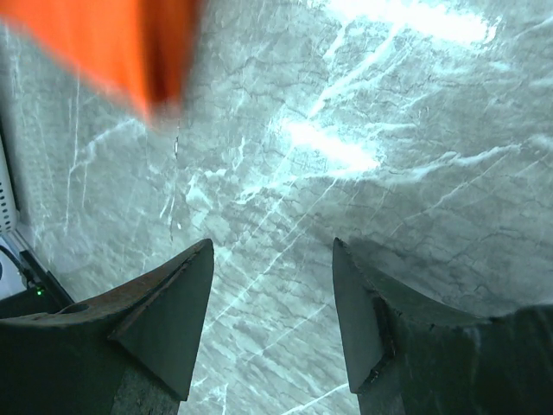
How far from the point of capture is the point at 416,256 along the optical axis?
133mm

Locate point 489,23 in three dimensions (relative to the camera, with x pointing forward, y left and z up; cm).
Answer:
(9.9, -6.0, 5.3)

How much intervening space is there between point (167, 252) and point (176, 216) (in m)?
0.038

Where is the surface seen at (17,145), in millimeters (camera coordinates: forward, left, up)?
(413, 326, 74)

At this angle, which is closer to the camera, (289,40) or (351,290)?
(351,290)

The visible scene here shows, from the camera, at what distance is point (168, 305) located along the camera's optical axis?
0.092 meters

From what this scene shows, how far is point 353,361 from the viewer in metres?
0.101

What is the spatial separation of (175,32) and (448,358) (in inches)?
7.47

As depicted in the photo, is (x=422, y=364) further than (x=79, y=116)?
No

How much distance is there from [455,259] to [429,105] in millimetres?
56

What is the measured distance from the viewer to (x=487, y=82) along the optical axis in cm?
10.3

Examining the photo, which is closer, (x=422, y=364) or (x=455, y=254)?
(x=422, y=364)

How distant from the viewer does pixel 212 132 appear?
186 millimetres

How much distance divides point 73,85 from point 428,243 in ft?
0.952

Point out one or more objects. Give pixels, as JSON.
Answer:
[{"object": "orange-red shirt", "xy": [112, 48]}]

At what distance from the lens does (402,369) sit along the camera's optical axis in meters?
0.062

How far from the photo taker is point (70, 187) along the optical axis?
0.342 metres

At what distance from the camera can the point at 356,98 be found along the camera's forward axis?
0.130m
